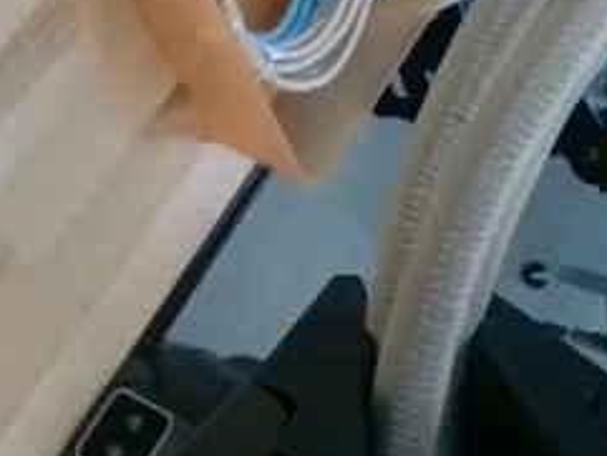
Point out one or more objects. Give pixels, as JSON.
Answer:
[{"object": "beige cable coil", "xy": [520, 104]}]

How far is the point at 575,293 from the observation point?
3128 millimetres

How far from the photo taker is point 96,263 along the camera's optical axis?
0.442 m

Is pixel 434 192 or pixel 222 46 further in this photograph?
pixel 222 46

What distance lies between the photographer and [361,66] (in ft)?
1.721

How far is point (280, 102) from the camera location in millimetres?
498

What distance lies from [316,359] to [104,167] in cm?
36.5

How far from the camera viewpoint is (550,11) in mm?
78

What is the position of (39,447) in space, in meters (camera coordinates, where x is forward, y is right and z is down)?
(0.442, -0.139, 0.114)

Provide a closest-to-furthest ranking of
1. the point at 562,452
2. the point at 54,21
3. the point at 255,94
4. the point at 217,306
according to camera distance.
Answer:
1. the point at 562,452
2. the point at 54,21
3. the point at 255,94
4. the point at 217,306

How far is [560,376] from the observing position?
76 mm

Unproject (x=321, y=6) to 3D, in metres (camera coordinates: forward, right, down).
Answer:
(0.490, 0.011, -0.136)

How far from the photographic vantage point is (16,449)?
1.409 feet

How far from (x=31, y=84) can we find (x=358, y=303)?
1.052 feet

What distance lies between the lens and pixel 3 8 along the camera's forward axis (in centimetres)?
35.6

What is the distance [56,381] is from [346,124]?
0.221 meters

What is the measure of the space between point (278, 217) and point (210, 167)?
0.097m

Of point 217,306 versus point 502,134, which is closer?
point 502,134
